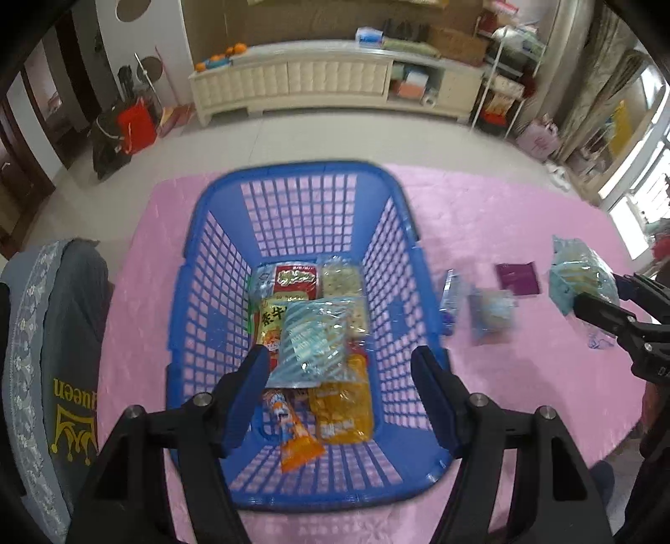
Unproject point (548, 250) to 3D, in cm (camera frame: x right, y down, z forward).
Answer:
(36.2, -5.1, 33.5)

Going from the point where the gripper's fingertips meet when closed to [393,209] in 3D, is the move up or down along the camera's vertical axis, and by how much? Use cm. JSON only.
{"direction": "up", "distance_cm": 9.3}

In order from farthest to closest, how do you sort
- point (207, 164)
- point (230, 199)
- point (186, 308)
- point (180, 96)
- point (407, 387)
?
1. point (180, 96)
2. point (207, 164)
3. point (230, 199)
4. point (407, 387)
5. point (186, 308)

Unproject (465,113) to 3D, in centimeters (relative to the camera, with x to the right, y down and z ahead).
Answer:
(79.1, -104.8, 121.5)

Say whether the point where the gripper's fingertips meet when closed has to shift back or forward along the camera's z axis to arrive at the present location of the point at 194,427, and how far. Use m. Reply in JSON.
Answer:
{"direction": "back", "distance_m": 0.073}

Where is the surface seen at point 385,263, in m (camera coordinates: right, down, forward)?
(0.041, -0.016, 0.226)

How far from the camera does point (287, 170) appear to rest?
0.21 metres

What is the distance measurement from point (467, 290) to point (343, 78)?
4.316 ft

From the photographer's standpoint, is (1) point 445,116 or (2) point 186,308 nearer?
(2) point 186,308

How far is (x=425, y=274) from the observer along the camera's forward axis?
0.17m

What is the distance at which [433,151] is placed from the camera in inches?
43.46

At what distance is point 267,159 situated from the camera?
3.345ft

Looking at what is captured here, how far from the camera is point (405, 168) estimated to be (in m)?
0.39

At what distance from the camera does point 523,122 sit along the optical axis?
1.12 metres

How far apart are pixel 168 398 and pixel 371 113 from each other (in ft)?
5.03

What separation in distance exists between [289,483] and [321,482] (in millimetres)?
20

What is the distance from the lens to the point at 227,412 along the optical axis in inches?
2.66

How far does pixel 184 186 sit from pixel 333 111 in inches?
46.93

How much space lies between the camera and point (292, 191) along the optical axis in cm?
22.8

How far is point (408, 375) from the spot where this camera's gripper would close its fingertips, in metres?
0.08

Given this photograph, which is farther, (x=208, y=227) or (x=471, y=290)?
(x=471, y=290)

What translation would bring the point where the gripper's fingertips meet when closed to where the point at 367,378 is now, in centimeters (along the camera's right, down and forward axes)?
(2.7, 6.0, 10.4)

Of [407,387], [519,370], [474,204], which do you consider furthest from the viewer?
[474,204]

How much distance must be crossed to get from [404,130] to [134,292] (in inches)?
53.86

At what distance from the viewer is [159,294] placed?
0.28m

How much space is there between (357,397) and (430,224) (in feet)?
0.81

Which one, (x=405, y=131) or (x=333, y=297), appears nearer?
(x=333, y=297)
